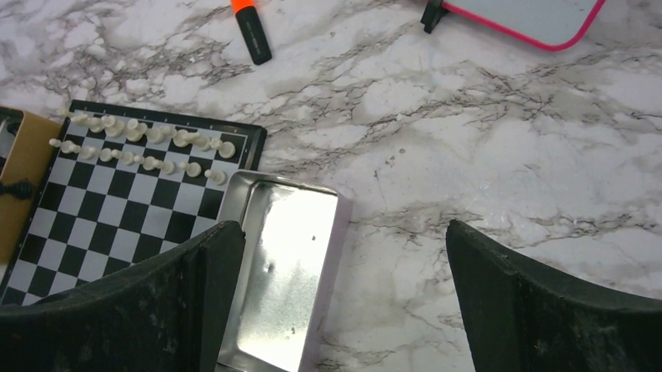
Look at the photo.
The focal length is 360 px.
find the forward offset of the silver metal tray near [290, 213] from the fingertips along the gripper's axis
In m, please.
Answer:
Along the gripper's pointing direction, the silver metal tray near [290, 213] lies ahead of the fingertips by 0.136 meters.
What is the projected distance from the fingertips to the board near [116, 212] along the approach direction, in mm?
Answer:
The approach-axis offset between the TCP and the board near [116, 212] is 156 millimeters.
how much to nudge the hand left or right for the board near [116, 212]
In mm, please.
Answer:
The left/right gap between the gripper fingers and the board near [116, 212] measures 266 millimeters to the left.
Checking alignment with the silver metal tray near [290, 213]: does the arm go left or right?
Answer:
In this image, the silver metal tray near [290, 213] sits on the gripper's left.
